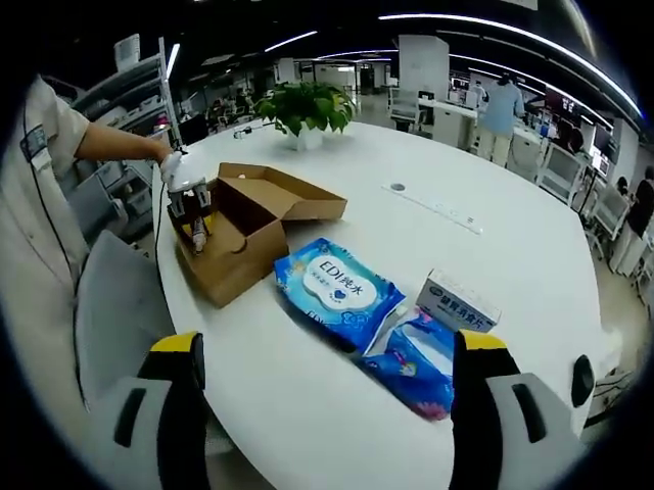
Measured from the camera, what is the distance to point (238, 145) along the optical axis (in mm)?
1029

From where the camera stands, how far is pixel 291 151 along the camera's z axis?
0.816m

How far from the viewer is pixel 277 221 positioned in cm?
31.8

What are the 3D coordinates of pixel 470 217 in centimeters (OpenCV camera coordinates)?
(34.4, -5.6, 43.7)

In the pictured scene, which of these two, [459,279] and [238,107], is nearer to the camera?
[459,279]

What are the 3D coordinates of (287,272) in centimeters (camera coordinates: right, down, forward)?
(-6.0, 4.6, 31.2)

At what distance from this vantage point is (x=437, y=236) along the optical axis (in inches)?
15.69

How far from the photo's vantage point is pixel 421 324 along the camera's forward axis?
21.3cm

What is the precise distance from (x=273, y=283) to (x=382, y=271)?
183 millimetres

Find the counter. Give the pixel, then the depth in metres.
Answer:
(480,235), 0.390 metres

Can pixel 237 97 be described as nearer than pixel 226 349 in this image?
No

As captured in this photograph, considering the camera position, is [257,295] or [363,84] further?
[363,84]

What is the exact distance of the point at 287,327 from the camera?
286 millimetres

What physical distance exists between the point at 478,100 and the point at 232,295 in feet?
19.025

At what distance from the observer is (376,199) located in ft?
1.663

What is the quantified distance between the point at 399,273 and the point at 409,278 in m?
0.020

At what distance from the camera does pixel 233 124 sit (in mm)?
4774

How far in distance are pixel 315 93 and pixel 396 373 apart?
0.811 metres
